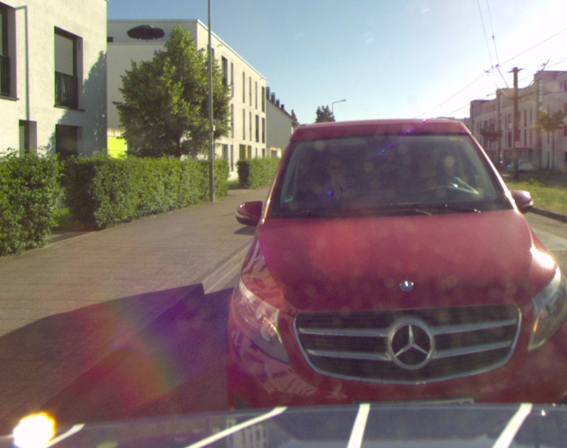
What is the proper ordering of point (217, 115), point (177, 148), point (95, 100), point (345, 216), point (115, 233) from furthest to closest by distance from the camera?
1. point (177, 148)
2. point (217, 115)
3. point (95, 100)
4. point (115, 233)
5. point (345, 216)

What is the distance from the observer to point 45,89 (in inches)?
570

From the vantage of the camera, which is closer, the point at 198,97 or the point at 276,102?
the point at 198,97

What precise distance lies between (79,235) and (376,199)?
741cm

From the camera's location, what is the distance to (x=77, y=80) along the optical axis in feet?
52.8

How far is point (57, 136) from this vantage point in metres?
15.5

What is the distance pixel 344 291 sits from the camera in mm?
2343

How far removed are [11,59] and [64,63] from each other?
7.99 ft

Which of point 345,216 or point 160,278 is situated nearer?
point 345,216

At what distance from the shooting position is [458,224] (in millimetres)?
2948

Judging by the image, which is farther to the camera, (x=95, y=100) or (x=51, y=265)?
(x=95, y=100)

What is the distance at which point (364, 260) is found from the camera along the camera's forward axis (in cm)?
259

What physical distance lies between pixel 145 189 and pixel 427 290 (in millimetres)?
10959

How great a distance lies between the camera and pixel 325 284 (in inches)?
96.2

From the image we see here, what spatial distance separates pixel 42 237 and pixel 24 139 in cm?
674

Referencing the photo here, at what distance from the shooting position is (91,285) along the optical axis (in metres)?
6.78

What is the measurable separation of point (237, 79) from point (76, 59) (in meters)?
19.4

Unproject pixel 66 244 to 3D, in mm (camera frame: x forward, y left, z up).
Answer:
(9730, 3830, -305)

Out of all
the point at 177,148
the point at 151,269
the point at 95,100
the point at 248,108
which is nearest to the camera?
the point at 151,269

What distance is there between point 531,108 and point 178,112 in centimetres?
6008

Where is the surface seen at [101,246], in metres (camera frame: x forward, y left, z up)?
(9.38, 3.11, -0.35)

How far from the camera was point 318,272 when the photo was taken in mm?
2532

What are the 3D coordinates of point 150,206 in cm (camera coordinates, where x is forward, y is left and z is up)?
(1251, 309, 49)
